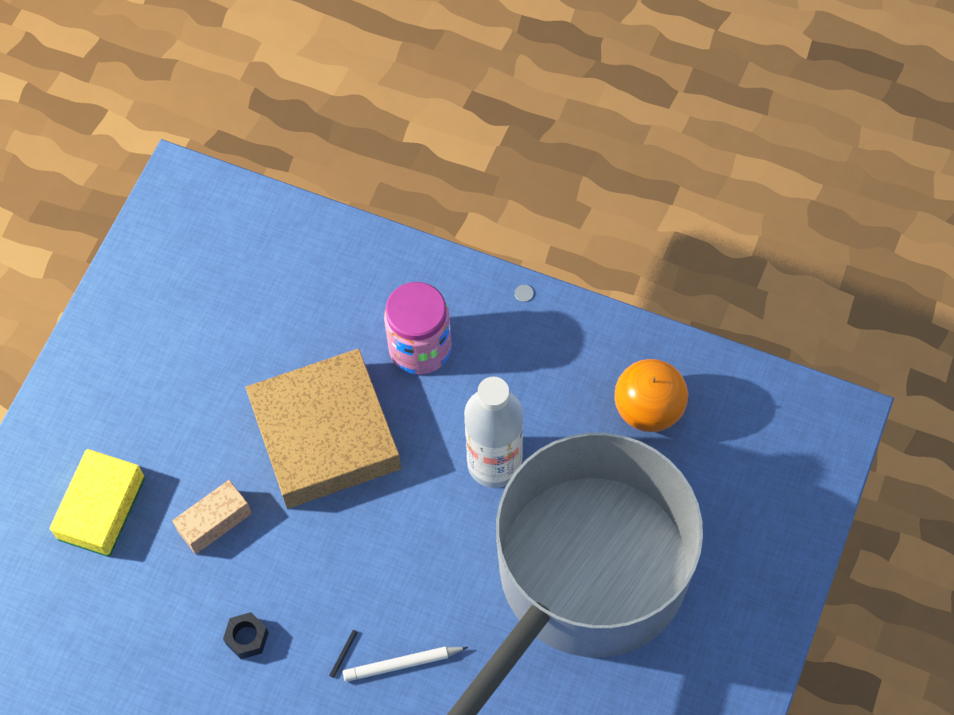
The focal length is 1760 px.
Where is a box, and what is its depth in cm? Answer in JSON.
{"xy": [212, 516], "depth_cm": 180.2}
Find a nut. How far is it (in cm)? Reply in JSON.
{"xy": [241, 624], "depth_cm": 177.4}
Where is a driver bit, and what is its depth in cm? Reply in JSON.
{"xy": [343, 654], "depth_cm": 176.8}
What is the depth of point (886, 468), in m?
2.565
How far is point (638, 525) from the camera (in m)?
1.821
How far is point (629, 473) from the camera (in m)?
1.811
